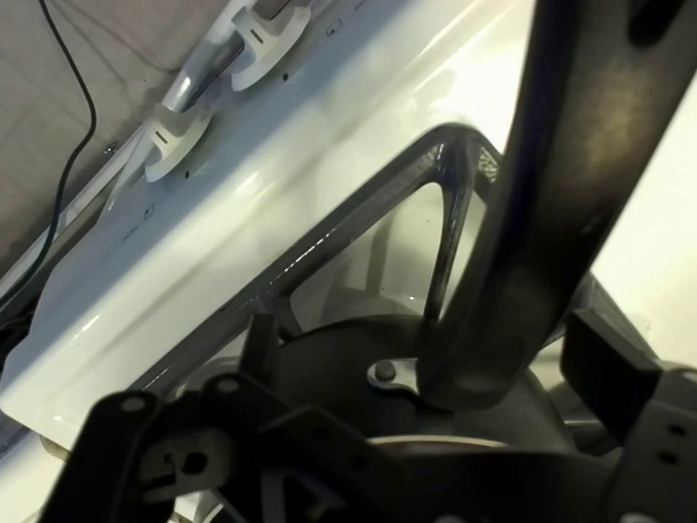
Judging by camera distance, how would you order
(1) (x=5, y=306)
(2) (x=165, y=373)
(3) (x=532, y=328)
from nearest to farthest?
1. (3) (x=532, y=328)
2. (2) (x=165, y=373)
3. (1) (x=5, y=306)

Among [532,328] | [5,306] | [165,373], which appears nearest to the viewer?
[532,328]

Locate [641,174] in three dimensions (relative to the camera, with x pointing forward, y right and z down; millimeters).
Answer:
(109, 58, -17)

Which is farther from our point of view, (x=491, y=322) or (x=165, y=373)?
(x=165, y=373)

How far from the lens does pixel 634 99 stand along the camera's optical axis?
9.8 cm

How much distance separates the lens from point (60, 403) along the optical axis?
0.316 metres

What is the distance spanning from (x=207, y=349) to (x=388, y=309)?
0.111 meters

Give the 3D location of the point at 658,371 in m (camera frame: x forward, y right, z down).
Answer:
(0.127, 0.072, 0.025)

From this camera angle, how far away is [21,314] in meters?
1.029

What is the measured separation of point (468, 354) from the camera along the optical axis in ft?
0.508

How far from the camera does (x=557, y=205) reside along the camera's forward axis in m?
0.113

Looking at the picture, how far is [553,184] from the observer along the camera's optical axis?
0.361 feet

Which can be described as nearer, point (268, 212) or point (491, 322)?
point (491, 322)

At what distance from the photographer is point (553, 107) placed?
101mm

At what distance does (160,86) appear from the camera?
3.858 ft

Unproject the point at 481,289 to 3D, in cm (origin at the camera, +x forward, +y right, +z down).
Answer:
(13.6, 3.4, 0.7)

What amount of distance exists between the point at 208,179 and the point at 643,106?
209 millimetres

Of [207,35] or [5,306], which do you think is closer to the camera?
[207,35]

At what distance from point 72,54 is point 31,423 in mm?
1051

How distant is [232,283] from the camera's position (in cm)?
28.4

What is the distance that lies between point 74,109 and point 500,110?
1.195 metres

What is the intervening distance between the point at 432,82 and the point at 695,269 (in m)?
0.184

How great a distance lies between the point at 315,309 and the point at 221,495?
218mm
